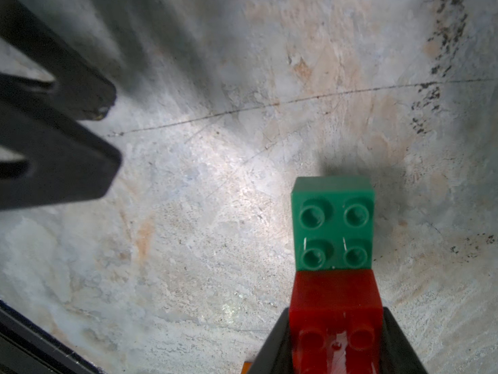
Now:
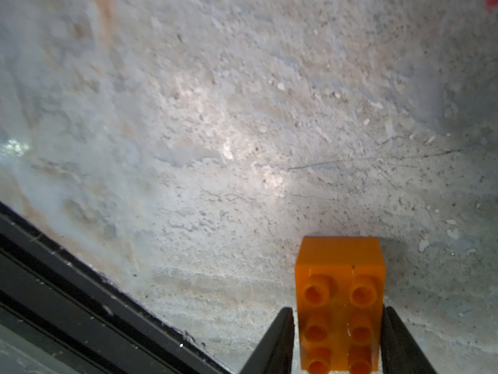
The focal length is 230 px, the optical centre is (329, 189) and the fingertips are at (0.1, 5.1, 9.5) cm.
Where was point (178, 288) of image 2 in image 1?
out of view
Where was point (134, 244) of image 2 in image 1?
[128, 354]
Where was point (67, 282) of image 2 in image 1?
[72, 372]
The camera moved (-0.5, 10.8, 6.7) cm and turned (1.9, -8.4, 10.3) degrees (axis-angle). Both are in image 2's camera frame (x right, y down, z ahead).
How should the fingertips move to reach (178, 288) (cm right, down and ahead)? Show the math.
Match in image 1: out of view, so can't triangulate
Estimated depth ≈ 10.7 cm
Right of the camera ≈ -7.1 cm
Down from the camera ≈ 4.3 cm
Offset = (right, down, depth) − fingertips = (-7.1, 4.3, 10.7) − (0.1, 5.1, 9.5) = (-7.2, -0.8, 1.2) cm
Is that point where the fingertips would close? no
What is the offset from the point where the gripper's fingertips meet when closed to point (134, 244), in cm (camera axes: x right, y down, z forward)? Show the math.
Match in image 1: (128, 354)
Lens distortion: small, but non-square pixels can throw off triangulation
Estimated depth ≈ 10.1 cm
Right of the camera ≈ -8.7 cm
Down from the camera ≈ 2.2 cm
Offset = (right, down, depth) − fingertips = (-8.7, 2.2, 10.1) − (0.1, 5.1, 9.5) = (-8.8, -2.9, 0.6) cm
Is that point where the fingertips would close? no
